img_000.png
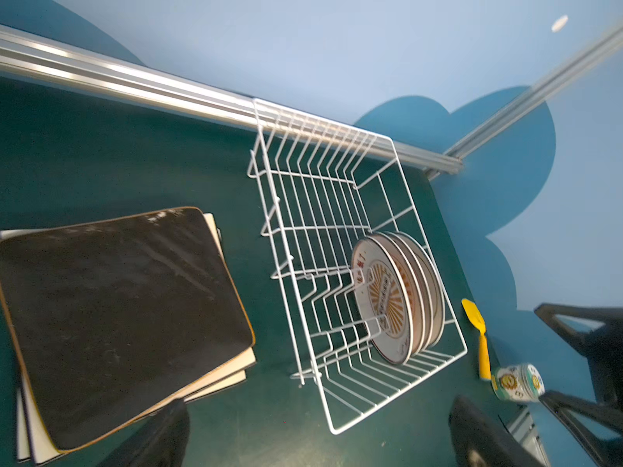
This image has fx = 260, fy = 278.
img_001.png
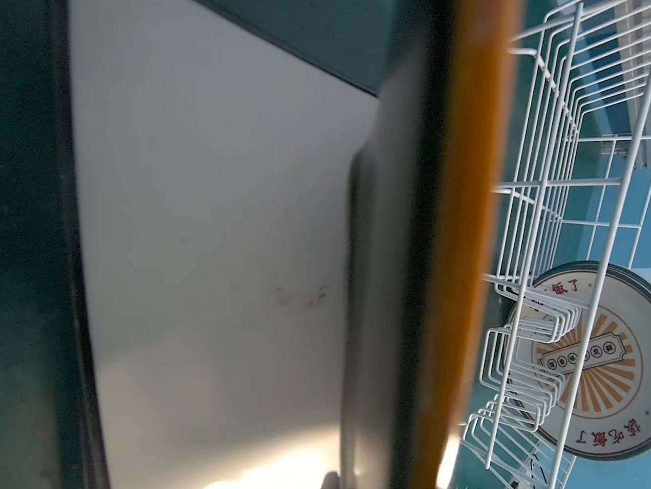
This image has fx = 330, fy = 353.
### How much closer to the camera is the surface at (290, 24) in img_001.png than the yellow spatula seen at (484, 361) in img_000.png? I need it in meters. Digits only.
0.477

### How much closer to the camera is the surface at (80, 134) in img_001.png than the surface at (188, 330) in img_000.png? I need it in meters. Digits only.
0.203

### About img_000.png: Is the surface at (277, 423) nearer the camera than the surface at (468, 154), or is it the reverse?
surface at (277, 423)

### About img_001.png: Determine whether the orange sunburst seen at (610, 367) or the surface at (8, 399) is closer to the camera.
surface at (8, 399)

